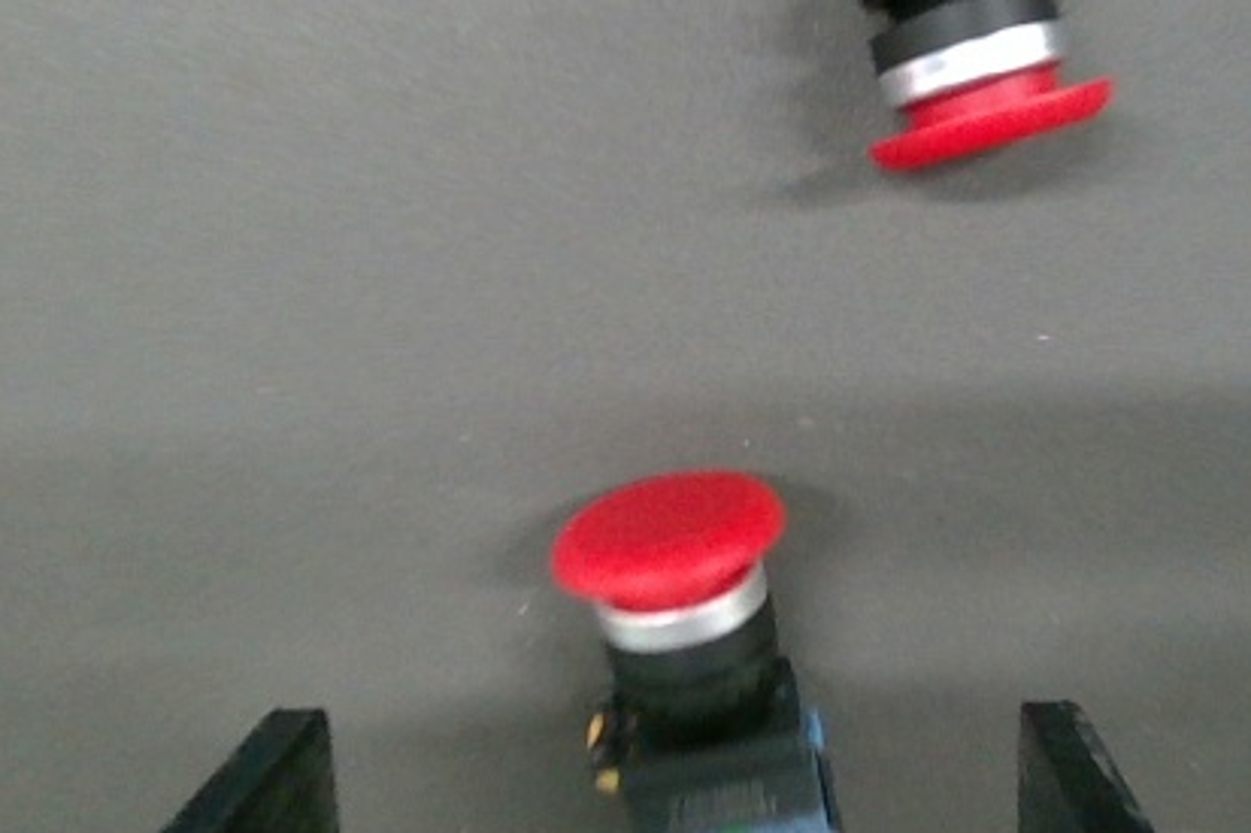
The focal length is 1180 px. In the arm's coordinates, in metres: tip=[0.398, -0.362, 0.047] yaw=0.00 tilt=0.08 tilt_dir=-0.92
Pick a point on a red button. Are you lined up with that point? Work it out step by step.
Red button: pixel (689, 664)
Spot straight below the gripper: (683, 698)
Offset right in the image ≈ 0.001 m
Offset up in the image ≈ 0.006 m
Image right, in the arm's axes = (cos(yaw), sin(yaw)) = (cos(0.00), sin(0.00)) = (1.000, 0.000)
Image up, in the arm's axes = (-sin(yaw), cos(yaw)) = (0.000, 1.000)
Move = offset right × image right + offset up × image up = 0.001 × (1.000, 0.000) + 0.006 × (0.000, 1.000) = (0.001, 0.006) m
New position = tip + move = (0.398, -0.362) + (0.001, 0.006) = (0.399, -0.356) m
Length of the move = √(0.001² + 0.006²) = 0.006 m
Lined up (within 0.02 m)? 0.006 < 0.02, so yes
